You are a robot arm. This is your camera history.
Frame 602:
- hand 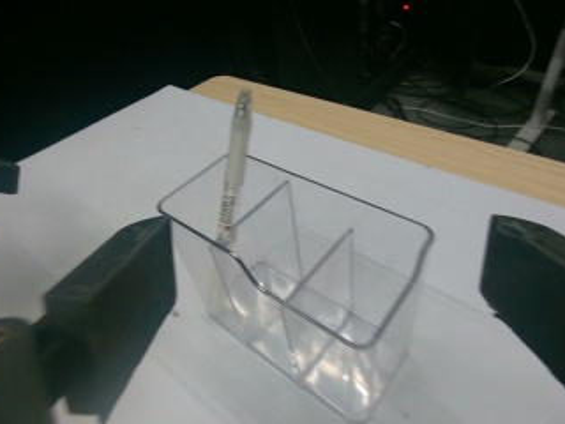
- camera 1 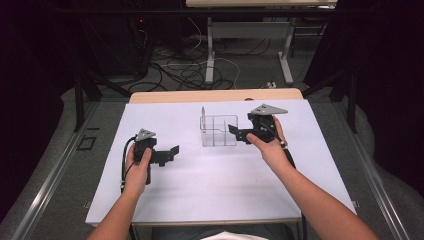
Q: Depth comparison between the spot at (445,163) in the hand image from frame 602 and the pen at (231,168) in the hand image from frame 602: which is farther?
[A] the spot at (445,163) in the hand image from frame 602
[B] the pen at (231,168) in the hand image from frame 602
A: A
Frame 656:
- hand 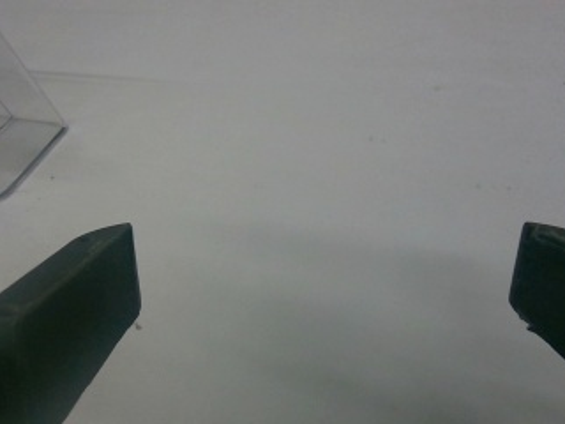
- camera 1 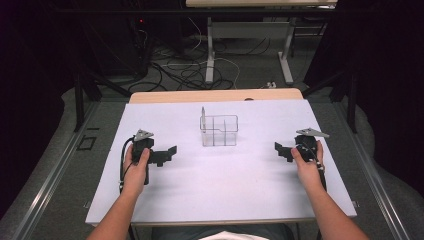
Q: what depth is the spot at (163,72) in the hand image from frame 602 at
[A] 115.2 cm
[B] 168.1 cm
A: A
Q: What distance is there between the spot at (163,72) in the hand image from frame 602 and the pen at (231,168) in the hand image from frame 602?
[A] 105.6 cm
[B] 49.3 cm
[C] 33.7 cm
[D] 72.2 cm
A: A
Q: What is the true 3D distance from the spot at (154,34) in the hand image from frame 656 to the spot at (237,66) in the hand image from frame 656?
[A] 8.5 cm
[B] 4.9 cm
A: A
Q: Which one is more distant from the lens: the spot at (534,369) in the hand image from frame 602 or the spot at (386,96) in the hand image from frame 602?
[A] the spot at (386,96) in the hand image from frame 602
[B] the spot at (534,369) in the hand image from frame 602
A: A
